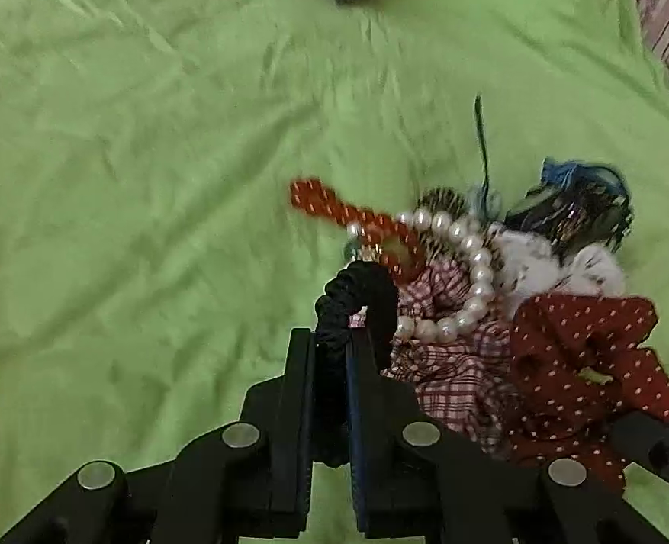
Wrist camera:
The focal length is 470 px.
Estimate the distance that separates the spot at pixel [549, 132] and the spot at pixel [453, 107]. Use cm. -> 10.1
which of the spot at pixel [262, 268] and the spot at pixel [17, 511] does the camera see from farther away -> spot at pixel [262, 268]
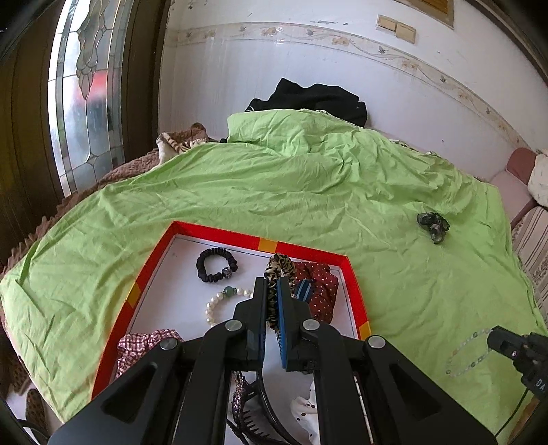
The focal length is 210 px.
Estimate the distance that separates the spot at pixel [313, 141] and the spot at pixel [388, 232]. Use cm. -> 33.2
which of the spot at pixel [147, 199] and the spot at pixel [128, 111] does the camera see from farther away -> spot at pixel [128, 111]
